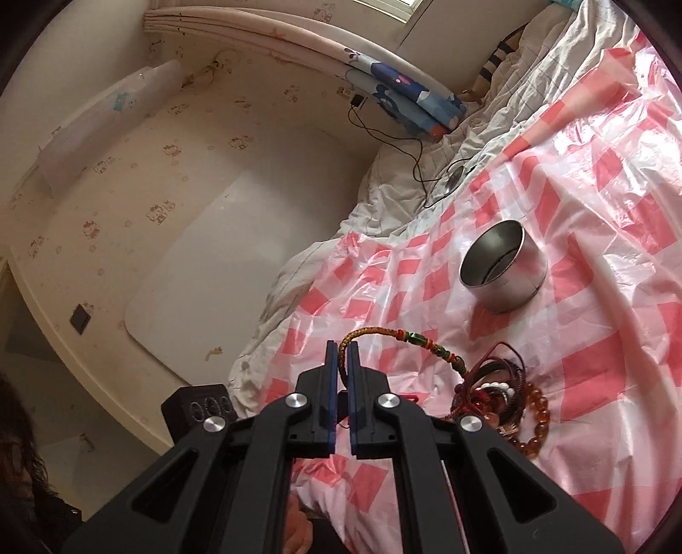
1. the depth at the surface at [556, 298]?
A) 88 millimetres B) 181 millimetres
B)
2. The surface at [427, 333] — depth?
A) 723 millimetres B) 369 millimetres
B)
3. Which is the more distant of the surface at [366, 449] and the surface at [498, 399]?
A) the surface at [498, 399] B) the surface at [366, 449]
A)
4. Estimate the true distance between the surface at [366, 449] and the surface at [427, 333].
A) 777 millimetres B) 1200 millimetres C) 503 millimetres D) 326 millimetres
D)
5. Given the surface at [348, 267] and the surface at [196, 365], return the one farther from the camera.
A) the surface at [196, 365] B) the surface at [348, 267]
A)
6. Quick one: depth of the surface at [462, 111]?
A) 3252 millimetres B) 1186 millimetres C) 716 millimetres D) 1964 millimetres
C)
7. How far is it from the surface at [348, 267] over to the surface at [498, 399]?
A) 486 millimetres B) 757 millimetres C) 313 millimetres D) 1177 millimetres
A)
